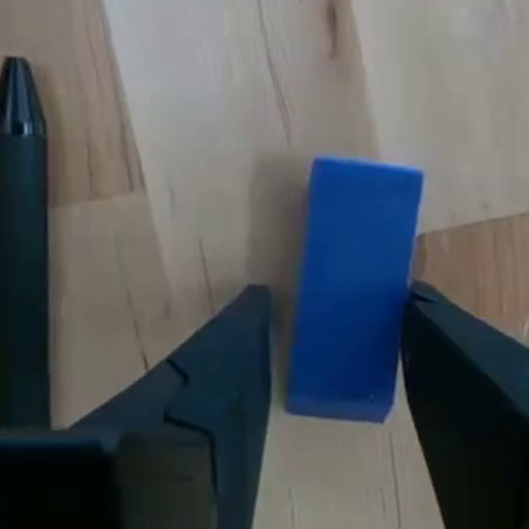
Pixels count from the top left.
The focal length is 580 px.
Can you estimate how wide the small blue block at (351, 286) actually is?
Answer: 1.8 centimetres
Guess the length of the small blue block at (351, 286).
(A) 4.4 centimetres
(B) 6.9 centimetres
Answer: (A)
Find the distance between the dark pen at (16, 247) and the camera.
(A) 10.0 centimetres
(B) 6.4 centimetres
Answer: (A)
